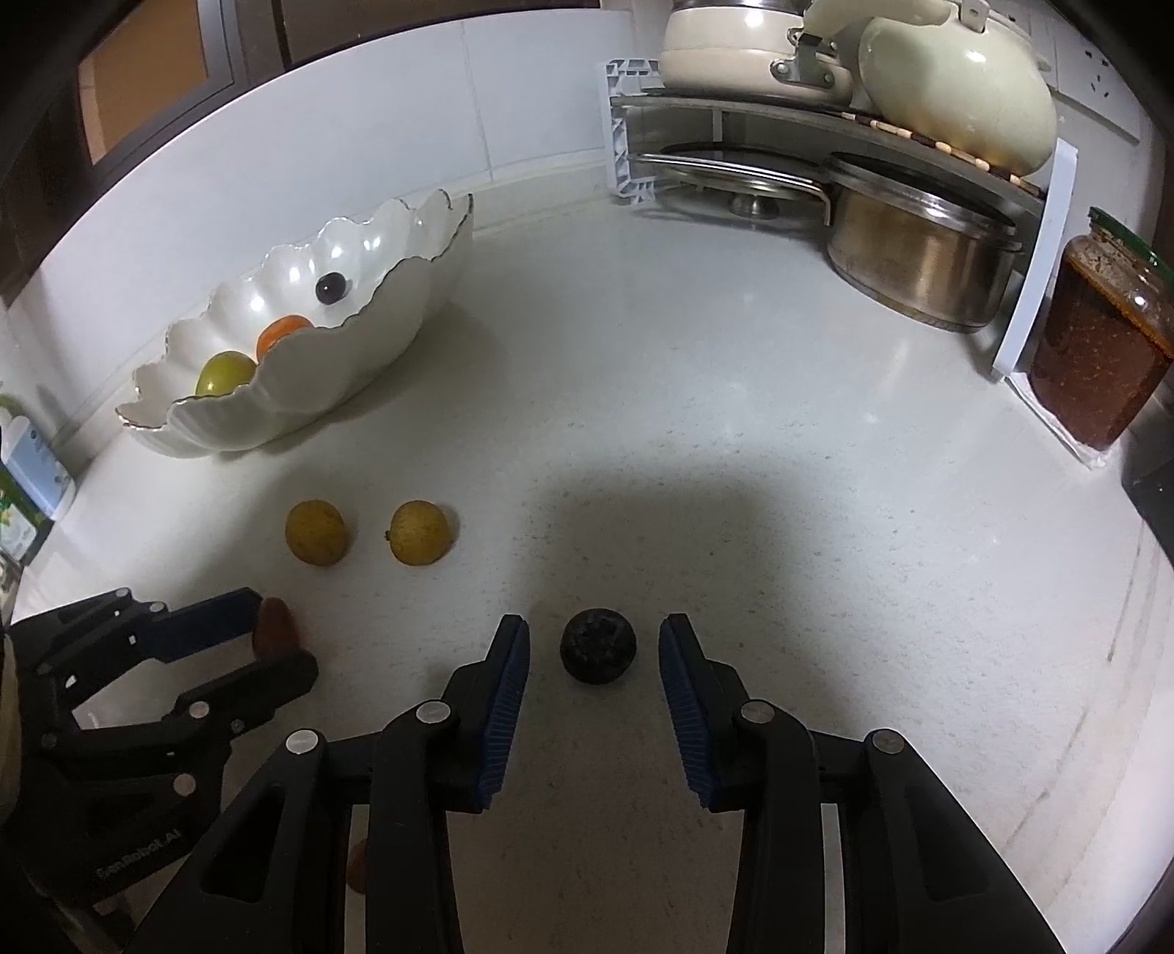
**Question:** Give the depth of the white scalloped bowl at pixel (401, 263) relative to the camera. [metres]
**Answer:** The white scalloped bowl at pixel (401, 263) sits 0.167 metres from the camera.

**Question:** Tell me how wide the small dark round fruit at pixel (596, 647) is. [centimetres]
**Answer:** Edge to edge, the small dark round fruit at pixel (596, 647) spans 2.1 centimetres.

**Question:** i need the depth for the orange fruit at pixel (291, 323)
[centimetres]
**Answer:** From the lens, the orange fruit at pixel (291, 323) is about 22.6 centimetres away.

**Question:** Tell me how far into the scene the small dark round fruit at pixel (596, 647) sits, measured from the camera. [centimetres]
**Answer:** In camera coordinates, the small dark round fruit at pixel (596, 647) has a depth of 12.1 centimetres.

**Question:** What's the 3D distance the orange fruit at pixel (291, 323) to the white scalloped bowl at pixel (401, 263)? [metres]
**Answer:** The distance separating the orange fruit at pixel (291, 323) and the white scalloped bowl at pixel (401, 263) is roughly 0.124 metres.

